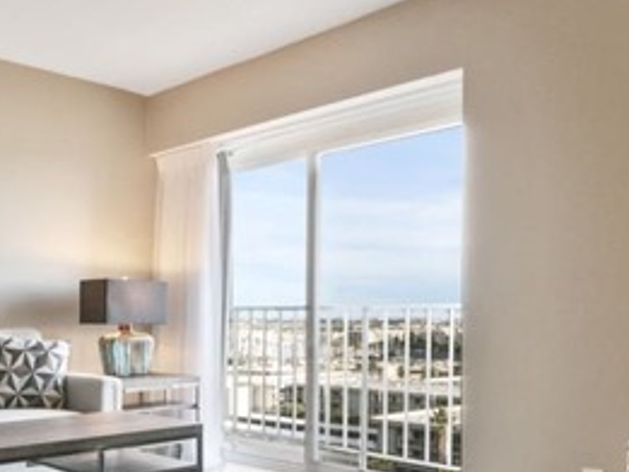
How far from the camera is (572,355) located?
3203mm

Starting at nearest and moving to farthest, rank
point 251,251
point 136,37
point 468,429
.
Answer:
1. point 468,429
2. point 136,37
3. point 251,251

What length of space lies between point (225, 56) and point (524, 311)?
241 centimetres

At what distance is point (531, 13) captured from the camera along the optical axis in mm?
3471

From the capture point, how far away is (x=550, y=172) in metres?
3.35

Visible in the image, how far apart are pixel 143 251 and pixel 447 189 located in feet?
7.47

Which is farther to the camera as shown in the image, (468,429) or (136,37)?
(136,37)

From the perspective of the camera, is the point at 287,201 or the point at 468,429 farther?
the point at 287,201

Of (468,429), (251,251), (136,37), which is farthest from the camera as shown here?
(251,251)

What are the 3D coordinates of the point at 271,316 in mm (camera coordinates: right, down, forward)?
(-308, 556, 5078)

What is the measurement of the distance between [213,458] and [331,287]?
1.30 meters

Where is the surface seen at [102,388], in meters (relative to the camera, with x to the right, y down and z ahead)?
(-1.13, 0.81, 3.86)

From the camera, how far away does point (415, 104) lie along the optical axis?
416cm

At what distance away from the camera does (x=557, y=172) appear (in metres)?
3.32

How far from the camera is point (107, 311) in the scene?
14.5 ft

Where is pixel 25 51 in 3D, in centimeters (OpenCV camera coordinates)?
(-172, -108, 445)

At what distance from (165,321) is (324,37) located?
1975 mm

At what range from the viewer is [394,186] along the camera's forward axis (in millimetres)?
4440

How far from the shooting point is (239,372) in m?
5.29

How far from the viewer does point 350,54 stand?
4171mm

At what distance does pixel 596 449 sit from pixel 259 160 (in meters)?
2.78

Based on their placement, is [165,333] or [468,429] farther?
[165,333]

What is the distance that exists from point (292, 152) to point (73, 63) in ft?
4.81
